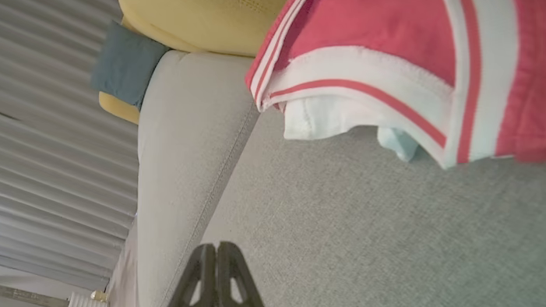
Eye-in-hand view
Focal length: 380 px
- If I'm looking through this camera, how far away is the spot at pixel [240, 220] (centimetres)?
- around 33.0 cm
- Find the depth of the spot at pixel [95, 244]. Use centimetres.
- around 374.2 cm
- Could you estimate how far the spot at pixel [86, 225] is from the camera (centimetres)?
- around 367.2 cm
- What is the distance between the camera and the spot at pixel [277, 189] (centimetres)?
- around 28.7 cm
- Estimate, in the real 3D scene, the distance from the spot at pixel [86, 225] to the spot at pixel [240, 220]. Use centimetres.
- around 389.3 cm
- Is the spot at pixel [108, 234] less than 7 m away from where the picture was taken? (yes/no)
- yes
